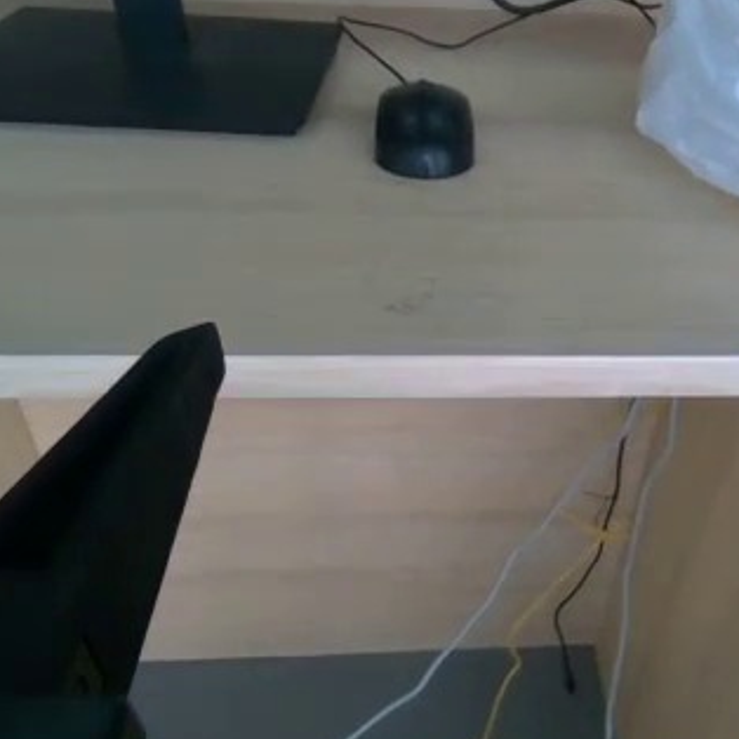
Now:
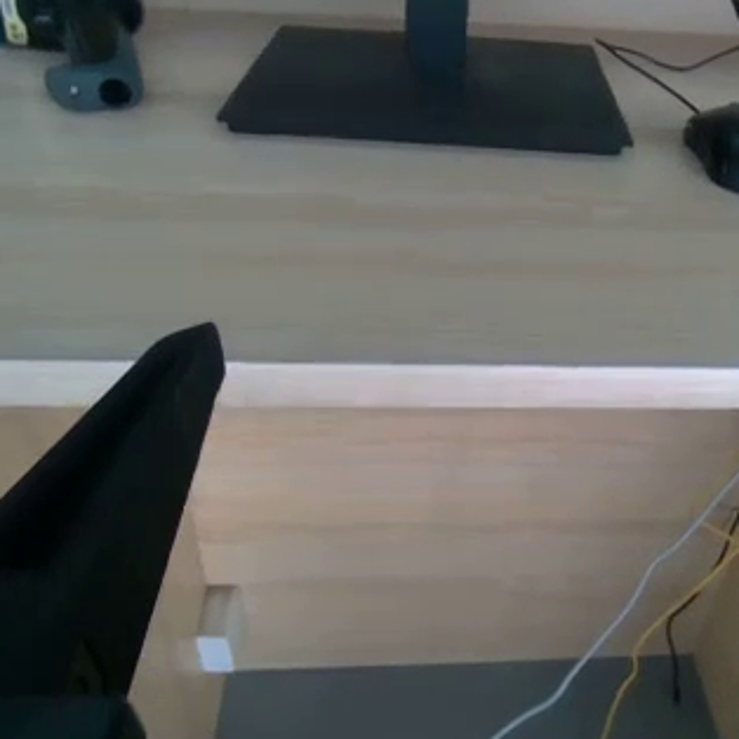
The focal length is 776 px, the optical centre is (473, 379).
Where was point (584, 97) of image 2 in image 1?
[296, 76]
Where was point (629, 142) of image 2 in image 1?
[304, 122]
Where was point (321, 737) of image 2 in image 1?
[205, 726]
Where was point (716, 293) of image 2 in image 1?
[268, 275]
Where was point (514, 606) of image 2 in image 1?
[400, 595]
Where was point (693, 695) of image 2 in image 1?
[584, 685]
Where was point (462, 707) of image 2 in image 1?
[349, 696]
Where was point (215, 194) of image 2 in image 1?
out of view
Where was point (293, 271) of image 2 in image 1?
out of view
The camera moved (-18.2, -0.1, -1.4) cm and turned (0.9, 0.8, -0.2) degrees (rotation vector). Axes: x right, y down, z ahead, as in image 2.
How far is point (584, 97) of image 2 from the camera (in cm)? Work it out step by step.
In image 1: (296, 76)
Lens distortion: small
With the camera's turn undone = (296, 76) rotated by (-0.9, -0.8, 0.2) degrees = (287, 88)
Shift in x = 287 - 584 = -297 px
Pixels from centre = 287 - 473 = -186 px
Depth = (focal length * move right - pixels from centre * move ahead) / shift = (776 * (-18.2) - (-186) * (-1.4)) / (-297) = (-14123.2 - 260.4) / (-297) = -14383.6 / (-297) = 48.4 cm
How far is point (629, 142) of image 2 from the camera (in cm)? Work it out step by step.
In image 1: (304, 122)
Lens distortion: small
With the camera's turn undone = (304, 122) rotated by (-0.9, -0.8, 0.2) degrees = (294, 134)
Shift in x = 294 - 629 = -335 px
Pixels from centre = 294 - 473 = -179 px
Depth = (focal length * move right - pixels from centre * move ahead) / shift = (776 * (-18.2) - (-179) * (-1.4)) / (-335) = (-14123.2 - 250.6) / (-335) = -14373.8 / (-335) = 42.9 cm
